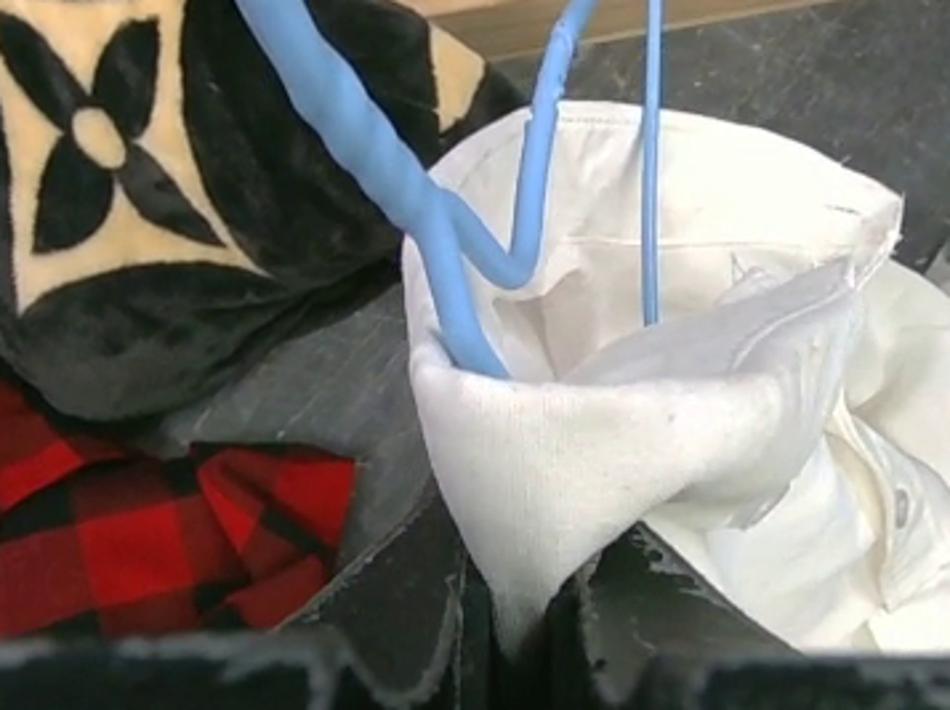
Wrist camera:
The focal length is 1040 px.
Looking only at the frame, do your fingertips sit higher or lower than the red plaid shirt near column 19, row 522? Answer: higher
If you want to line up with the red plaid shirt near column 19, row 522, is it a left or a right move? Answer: left
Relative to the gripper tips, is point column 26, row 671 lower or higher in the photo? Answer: lower
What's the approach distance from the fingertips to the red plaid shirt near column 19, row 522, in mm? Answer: 123 millimeters
